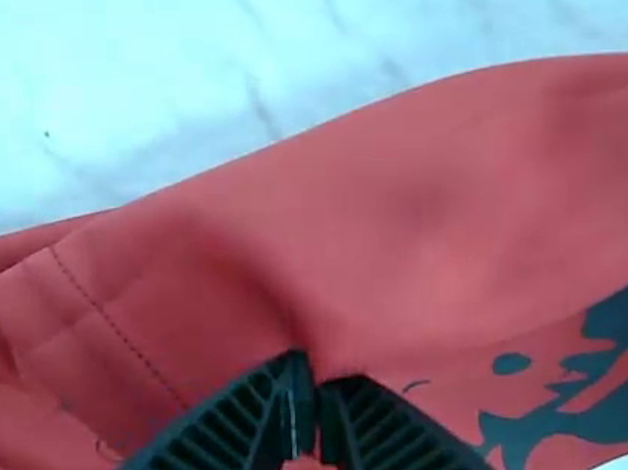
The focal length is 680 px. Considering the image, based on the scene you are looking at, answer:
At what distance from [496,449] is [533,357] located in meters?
0.032

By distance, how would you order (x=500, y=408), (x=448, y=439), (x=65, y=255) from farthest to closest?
(x=500, y=408), (x=65, y=255), (x=448, y=439)

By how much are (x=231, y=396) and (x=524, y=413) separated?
0.107 metres

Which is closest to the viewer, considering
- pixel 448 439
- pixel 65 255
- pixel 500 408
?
pixel 448 439

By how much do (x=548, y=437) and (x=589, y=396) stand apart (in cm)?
1.7

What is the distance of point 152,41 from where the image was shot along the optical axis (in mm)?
155

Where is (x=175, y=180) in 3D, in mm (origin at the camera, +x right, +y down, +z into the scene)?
(-34, -13, 169)

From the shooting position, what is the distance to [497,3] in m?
0.151

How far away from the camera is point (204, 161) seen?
6.57 inches

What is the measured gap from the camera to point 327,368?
0.139 m

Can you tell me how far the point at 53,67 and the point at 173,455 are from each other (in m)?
0.097

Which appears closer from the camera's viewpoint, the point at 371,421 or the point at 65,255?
the point at 371,421

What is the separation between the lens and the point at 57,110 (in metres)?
0.162

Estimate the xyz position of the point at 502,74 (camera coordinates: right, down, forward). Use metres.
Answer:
(0.041, -0.034, 0.147)

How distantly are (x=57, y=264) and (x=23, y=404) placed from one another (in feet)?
0.162

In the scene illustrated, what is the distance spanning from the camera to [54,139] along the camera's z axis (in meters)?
0.165

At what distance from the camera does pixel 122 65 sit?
15.7 centimetres

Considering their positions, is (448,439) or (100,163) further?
(100,163)

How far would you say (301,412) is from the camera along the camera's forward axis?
0.398 feet

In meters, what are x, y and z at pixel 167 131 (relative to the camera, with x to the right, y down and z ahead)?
(-0.034, -0.024, 0.164)

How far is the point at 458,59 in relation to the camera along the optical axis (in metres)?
0.156

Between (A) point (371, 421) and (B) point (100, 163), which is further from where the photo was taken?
(B) point (100, 163)

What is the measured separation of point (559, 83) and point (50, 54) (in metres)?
0.111
